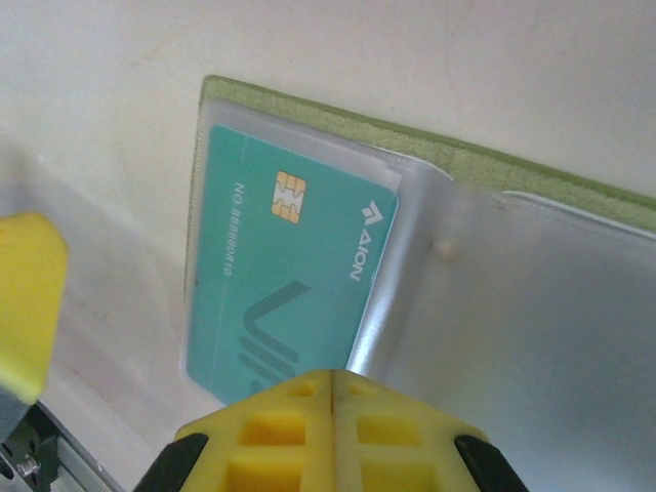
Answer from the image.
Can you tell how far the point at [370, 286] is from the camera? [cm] 9.1
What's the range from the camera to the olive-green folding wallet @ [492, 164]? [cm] 8.1
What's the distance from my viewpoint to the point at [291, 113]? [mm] 100
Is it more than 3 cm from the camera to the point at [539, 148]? Yes
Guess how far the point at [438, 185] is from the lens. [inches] 3.2
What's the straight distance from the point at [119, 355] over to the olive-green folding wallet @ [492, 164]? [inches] 7.0
